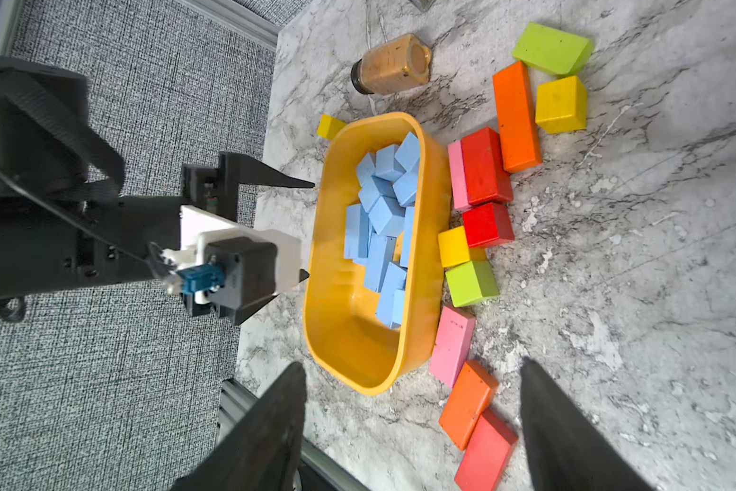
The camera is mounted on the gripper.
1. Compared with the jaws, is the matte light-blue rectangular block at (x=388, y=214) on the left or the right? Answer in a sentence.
Relative to my fingers, the matte light-blue rectangular block at (x=388, y=214) is on my left.
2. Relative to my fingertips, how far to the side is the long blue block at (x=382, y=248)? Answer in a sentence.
The TCP must translate sideways to align with the long blue block at (x=382, y=248), by 0.039 metres to the left.
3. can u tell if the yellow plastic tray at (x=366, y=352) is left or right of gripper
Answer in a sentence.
In the photo, the yellow plastic tray is found to the left of the gripper.
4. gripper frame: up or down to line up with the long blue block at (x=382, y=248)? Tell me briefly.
It's down in the gripper's frame.
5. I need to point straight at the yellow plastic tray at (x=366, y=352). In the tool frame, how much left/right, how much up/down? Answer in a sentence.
Move the gripper 0.055 metres to the left and 0.215 metres down.
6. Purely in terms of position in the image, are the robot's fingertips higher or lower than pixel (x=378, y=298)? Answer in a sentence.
In the image, the robot's fingertips appear lower than pixel (x=378, y=298).
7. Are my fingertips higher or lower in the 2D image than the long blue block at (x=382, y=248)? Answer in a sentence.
In the 2D image, the fingertips appear lower than the long blue block at (x=382, y=248).
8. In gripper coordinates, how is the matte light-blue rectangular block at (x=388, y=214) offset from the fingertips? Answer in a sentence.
Move 0.030 metres to the left, 0.084 metres down and 0.250 metres forward.
